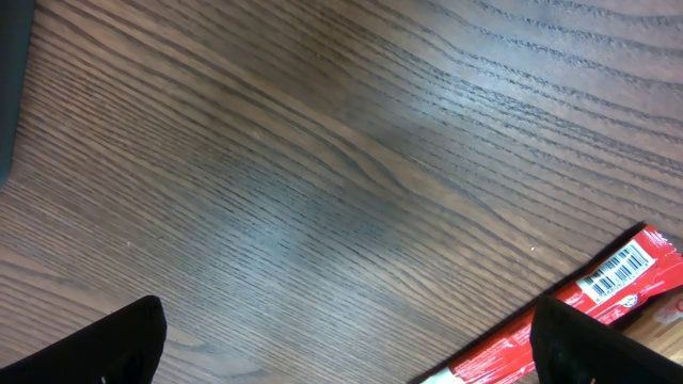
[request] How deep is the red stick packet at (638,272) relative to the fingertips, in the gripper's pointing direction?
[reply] approximately 6.3 centimeters
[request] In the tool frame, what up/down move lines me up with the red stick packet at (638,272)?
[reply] down 3.7 centimeters
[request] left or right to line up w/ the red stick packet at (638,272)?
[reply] right
